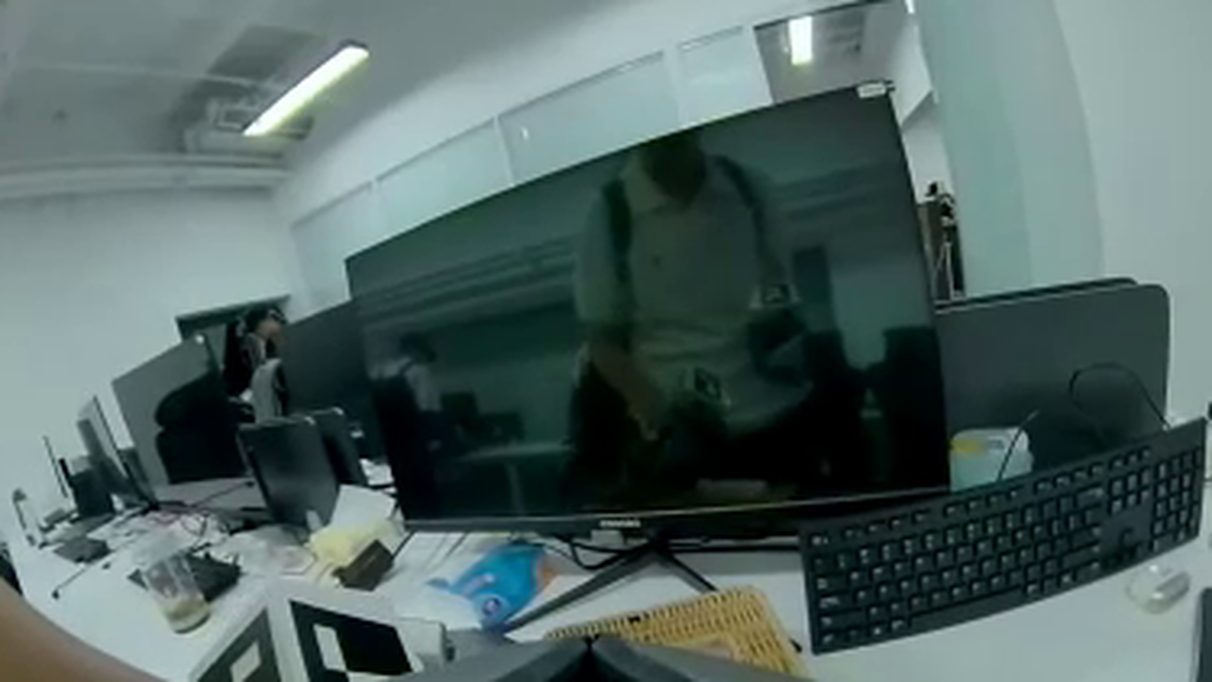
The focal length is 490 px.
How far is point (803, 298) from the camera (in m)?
0.385
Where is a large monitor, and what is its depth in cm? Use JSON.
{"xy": [683, 334], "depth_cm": 42.7}
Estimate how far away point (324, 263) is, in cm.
364.7
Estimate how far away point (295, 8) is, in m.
2.337
